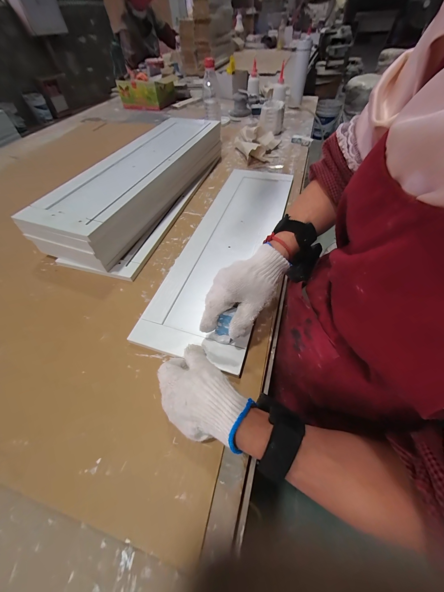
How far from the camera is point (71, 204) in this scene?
42.6 centimetres

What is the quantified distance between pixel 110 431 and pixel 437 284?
1.158 feet

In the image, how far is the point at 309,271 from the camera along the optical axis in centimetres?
35.0

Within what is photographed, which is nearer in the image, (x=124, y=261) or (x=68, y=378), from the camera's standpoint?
(x=68, y=378)

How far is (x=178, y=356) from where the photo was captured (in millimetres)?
319

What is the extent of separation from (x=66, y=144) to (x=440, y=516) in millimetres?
1473

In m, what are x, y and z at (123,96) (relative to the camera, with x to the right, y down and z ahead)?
(-0.545, -1.109, 1.217)

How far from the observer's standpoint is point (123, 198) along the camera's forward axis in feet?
1.389

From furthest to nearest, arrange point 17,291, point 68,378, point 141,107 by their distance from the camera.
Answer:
point 141,107, point 17,291, point 68,378

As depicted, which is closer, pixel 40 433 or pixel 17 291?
pixel 40 433

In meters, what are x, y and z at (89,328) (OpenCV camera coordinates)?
(-0.223, 0.054, 0.369)

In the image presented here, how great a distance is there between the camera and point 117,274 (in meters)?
0.427

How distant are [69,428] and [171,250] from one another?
0.344 meters

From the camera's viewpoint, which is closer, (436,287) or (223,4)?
(436,287)

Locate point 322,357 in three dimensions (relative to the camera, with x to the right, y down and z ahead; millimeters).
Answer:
(123, 75, 268)

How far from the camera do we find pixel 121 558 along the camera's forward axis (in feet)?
0.705

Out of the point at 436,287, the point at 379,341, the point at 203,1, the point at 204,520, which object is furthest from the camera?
the point at 203,1

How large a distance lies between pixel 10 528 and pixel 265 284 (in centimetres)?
38.4

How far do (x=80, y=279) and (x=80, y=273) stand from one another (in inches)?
0.65

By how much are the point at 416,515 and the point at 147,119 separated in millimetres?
1617

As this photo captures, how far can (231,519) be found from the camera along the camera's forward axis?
0.230 m

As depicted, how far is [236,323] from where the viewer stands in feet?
0.933

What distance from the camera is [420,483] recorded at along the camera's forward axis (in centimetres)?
14.8
